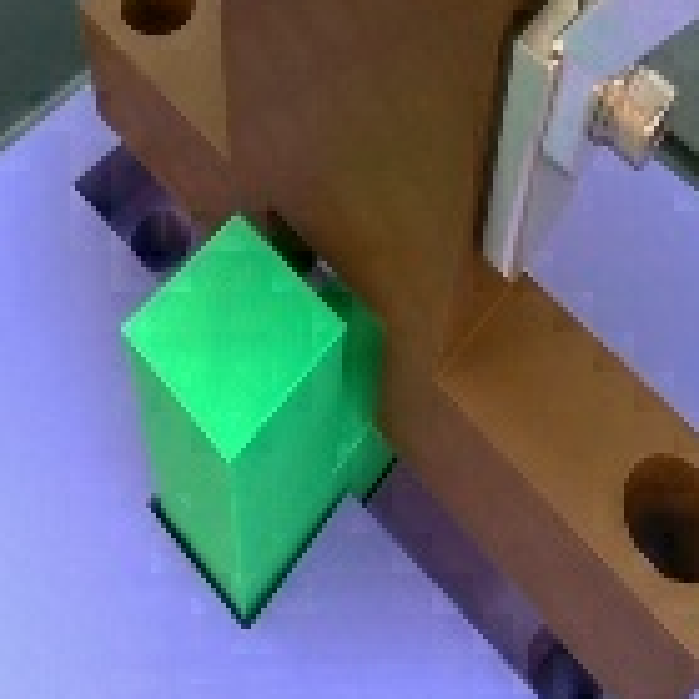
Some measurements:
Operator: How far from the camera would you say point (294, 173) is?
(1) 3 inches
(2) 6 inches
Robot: 2
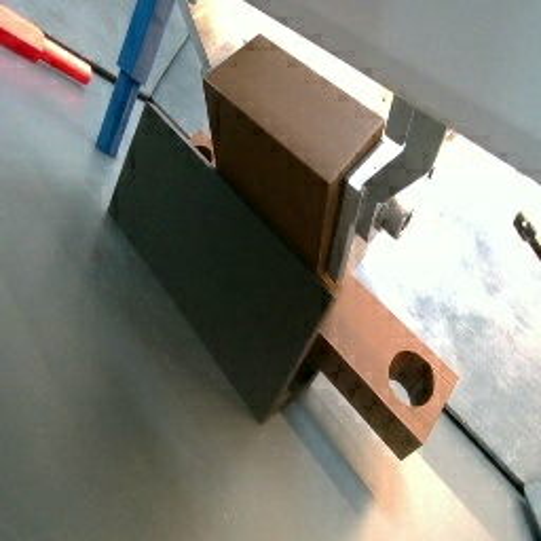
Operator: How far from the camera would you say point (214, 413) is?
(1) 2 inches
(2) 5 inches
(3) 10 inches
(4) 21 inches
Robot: 2
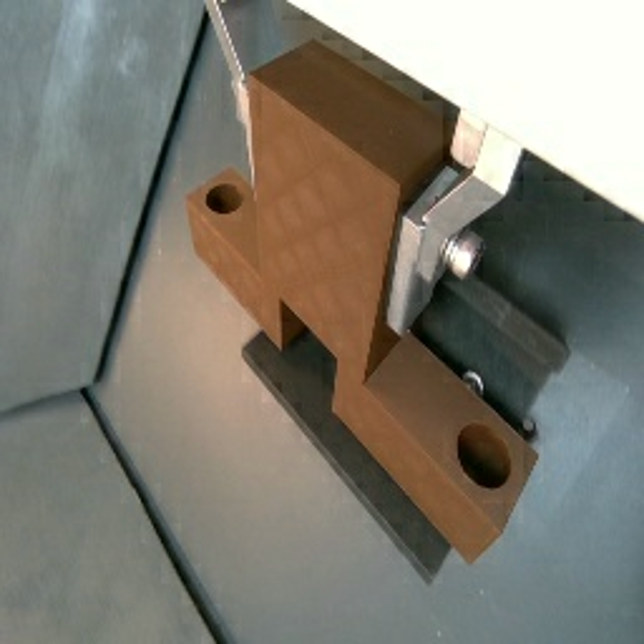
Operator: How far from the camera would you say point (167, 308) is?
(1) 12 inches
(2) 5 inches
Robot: 1
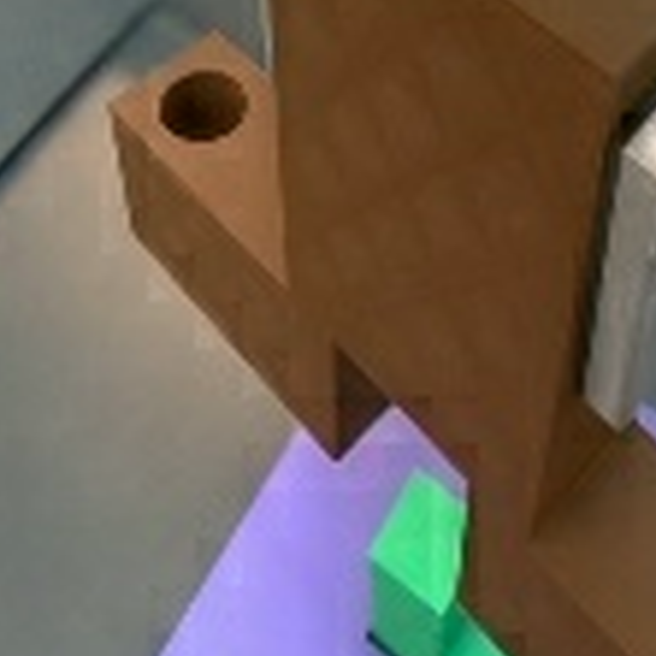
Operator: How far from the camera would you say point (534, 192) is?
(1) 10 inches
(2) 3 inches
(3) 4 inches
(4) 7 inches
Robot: 3
